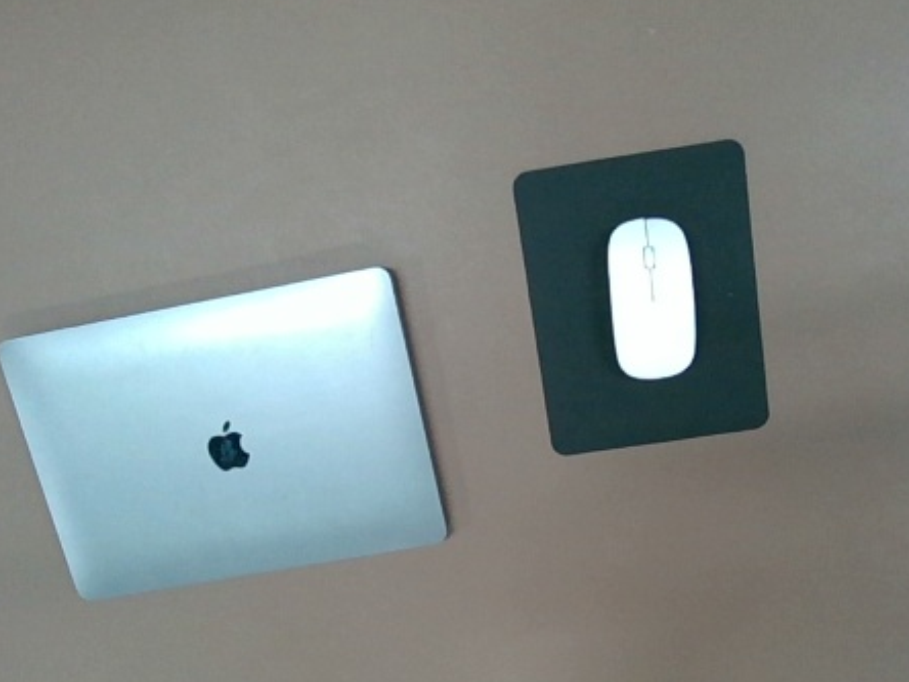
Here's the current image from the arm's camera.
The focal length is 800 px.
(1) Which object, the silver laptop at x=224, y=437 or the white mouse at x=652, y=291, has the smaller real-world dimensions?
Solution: white mouse
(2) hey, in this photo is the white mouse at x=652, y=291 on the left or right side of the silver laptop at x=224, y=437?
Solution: right
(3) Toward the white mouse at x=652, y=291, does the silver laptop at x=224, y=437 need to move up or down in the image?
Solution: up
